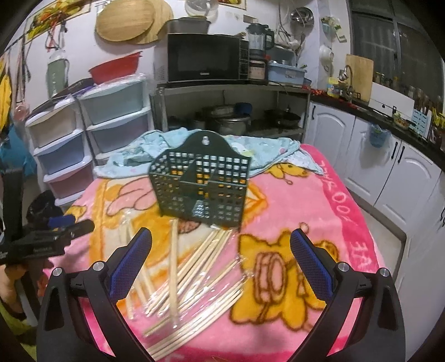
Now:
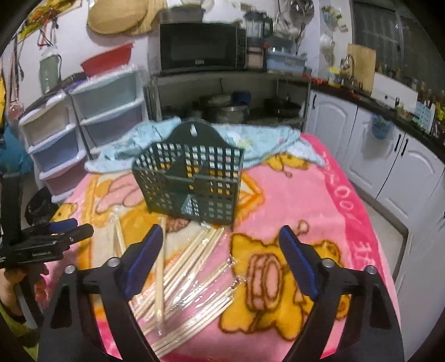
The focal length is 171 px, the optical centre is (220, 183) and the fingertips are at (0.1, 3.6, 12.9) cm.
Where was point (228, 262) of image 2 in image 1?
[237, 259]
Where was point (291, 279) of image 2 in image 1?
[294, 275]
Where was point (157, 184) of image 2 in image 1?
[171, 189]
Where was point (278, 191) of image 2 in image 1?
[280, 197]
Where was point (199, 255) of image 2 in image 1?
[210, 253]
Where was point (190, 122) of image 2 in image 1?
[202, 132]
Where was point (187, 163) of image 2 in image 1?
[198, 170]
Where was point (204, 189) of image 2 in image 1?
[215, 194]
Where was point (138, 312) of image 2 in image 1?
[152, 307]
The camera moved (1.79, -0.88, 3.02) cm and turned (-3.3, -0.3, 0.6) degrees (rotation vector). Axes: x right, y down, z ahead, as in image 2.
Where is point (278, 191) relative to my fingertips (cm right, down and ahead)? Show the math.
Match in image 1: (280, 197)
Lens distortion: small
Corrected for the turn = (280, 197) rotated by (3.3, 0.3, -0.6) degrees = (281, 187)
Shift in y = 187 − 191 = -4 px, too small to triangulate
Depth by eye ≈ 36.5 cm
Right of the camera ≈ 12.7 cm
Down from the camera ≈ 1.9 cm
Offset = (right, down, depth) − fingertips = (12.7, 1.9, 36.5) − (0.1, 3.6, 12.9) = (12.6, -1.7, 23.6) cm
Between the fingers? no
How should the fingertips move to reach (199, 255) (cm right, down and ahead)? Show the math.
Match in image 1: (210, 253)
Lens distortion: small
Corrected for the turn = (210, 253) rotated by (3.3, 0.3, -0.6) degrees = (212, 242)
Shift in x = 212 − 199 = 13 px
Pixels from centre = 212 − 220 = -8 px
Depth = (focal length × move right − pixels from centre × move ahead) / shift = (171 × 1.79 − (-8) × 3.02) / 13 = (306.09 − (-24.16)) / 13 = 330.25 / 13 = 25.4 cm
Right of the camera ≈ -3.4 cm
Down from the camera ≈ 11.5 cm
Offset = (right, down, depth) − fingertips = (-3.4, 11.5, 25.4) − (0.1, 3.6, 12.9) = (-3.5, 7.9, 12.5) cm
Between the fingers? no
